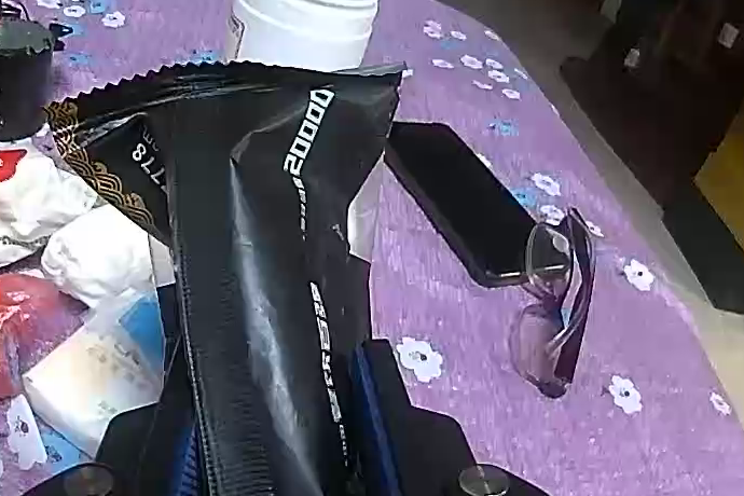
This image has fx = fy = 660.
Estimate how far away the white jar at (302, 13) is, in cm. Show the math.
Physical size ≈ 8.1 cm
Endpoints: (234, 3), (373, 24)
Apparent size = √((373 - 234)² + (24 - 3)²) = 141 px
Distance = focal length × physical size / apparent size = 660 × 8.1 / 141 = 37.9 cm
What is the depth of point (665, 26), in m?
2.847
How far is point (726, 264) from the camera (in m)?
1.843
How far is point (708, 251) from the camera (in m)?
1.935
